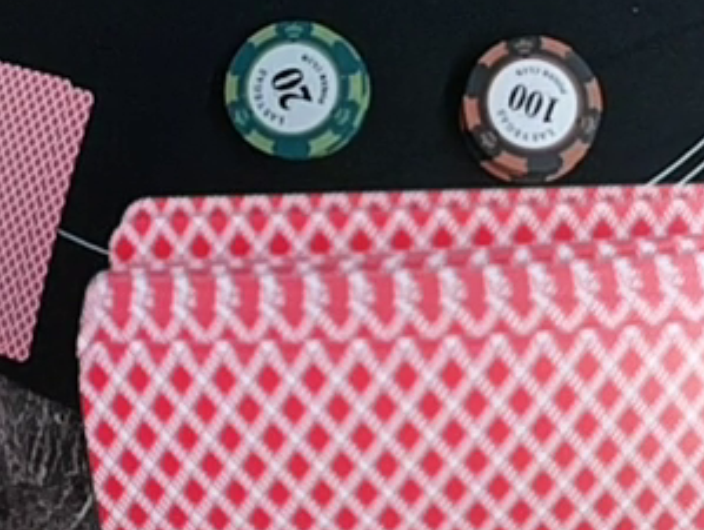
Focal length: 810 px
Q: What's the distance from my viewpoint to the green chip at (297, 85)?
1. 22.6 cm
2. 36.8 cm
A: 1. 22.6 cm
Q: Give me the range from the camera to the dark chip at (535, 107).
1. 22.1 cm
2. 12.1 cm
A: 1. 22.1 cm
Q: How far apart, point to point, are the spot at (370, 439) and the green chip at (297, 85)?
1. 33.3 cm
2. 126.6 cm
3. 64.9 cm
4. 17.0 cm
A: 4. 17.0 cm
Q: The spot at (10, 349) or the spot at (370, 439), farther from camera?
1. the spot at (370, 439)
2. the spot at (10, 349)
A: 2. the spot at (10, 349)
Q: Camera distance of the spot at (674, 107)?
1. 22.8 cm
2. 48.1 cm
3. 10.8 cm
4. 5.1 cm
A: 1. 22.8 cm
